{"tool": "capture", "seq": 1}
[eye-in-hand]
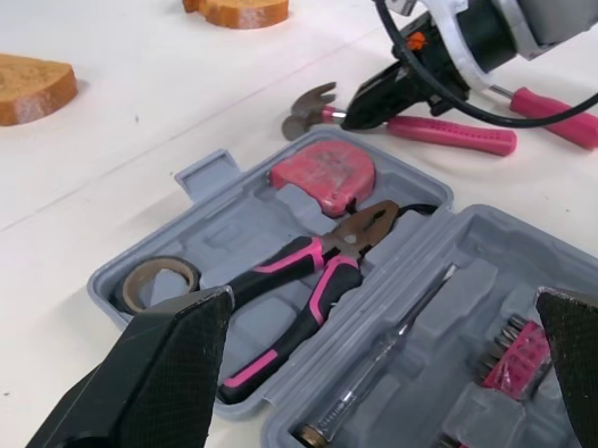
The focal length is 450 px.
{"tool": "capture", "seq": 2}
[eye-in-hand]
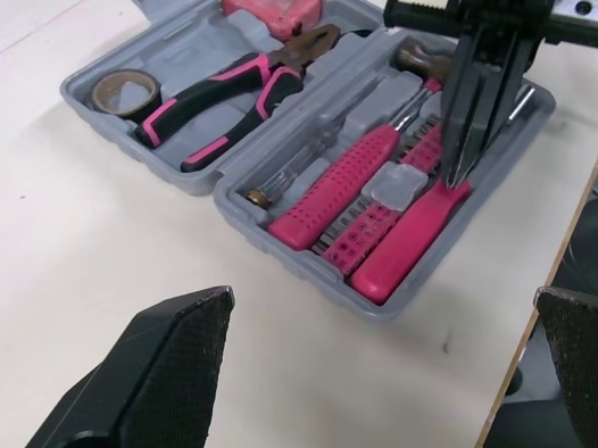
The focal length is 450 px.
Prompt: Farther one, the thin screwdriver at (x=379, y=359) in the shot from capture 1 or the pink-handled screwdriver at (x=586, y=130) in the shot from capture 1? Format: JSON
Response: {"value": "pink-handled screwdriver"}

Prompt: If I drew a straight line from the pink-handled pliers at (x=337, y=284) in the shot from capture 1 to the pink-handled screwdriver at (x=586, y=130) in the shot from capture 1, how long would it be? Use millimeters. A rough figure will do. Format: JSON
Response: {"value_mm": 255}

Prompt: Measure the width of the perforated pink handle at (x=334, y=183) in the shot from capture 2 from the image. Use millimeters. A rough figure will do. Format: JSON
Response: {"value_mm": 23}

